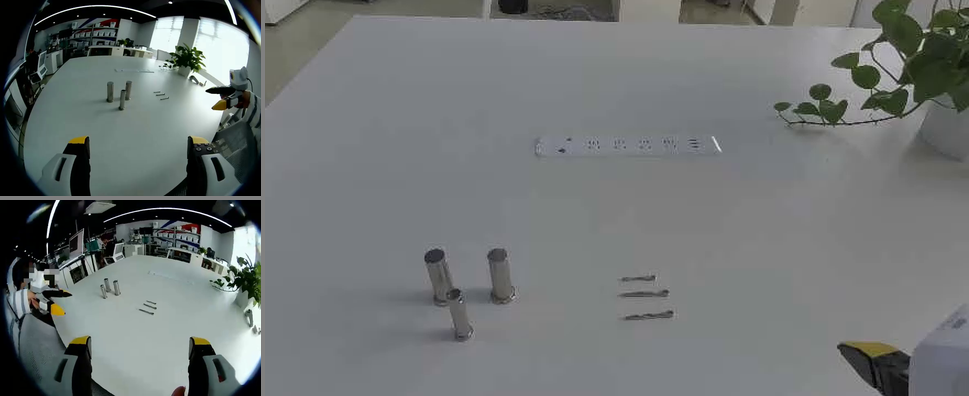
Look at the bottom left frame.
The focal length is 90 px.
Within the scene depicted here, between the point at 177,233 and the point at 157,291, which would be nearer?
the point at 157,291

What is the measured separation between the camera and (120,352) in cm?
17.2

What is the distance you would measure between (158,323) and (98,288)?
0.292 m

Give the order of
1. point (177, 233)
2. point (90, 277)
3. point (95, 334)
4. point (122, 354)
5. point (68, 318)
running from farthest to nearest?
point (177, 233)
point (90, 277)
point (68, 318)
point (95, 334)
point (122, 354)

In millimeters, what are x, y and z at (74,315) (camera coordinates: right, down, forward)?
(-224, 57, 249)

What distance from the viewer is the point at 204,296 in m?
0.301

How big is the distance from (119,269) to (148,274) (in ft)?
0.613

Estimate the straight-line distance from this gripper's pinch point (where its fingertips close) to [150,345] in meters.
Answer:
0.079

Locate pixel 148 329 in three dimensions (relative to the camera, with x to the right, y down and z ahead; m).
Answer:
(0.033, 0.077, 0.216)

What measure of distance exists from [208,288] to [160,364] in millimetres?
447

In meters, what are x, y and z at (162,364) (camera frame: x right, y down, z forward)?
(0.057, 0.143, 0.145)

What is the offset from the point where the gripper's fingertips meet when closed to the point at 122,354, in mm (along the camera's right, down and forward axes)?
(-36, 64, 42)

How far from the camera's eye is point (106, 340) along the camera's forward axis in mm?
193

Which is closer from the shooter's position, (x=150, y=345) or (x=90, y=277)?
(x=150, y=345)

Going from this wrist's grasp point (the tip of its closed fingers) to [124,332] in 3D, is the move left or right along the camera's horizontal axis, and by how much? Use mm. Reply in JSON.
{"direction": "left", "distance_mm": 35}

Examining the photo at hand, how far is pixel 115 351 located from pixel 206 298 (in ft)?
1.331

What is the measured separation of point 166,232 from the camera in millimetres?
2267

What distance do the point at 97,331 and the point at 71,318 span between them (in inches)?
5.11

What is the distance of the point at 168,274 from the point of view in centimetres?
44.4

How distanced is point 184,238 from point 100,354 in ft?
11.814

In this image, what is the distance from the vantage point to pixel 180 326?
0.699ft

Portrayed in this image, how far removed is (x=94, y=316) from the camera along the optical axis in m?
0.247

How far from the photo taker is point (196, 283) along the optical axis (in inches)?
14.97

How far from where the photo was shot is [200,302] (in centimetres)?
27.9

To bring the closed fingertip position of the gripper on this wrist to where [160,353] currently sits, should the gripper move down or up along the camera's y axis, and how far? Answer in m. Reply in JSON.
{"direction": "down", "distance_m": 0.061}

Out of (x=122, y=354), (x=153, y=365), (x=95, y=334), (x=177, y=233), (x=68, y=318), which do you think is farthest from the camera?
(x=177, y=233)
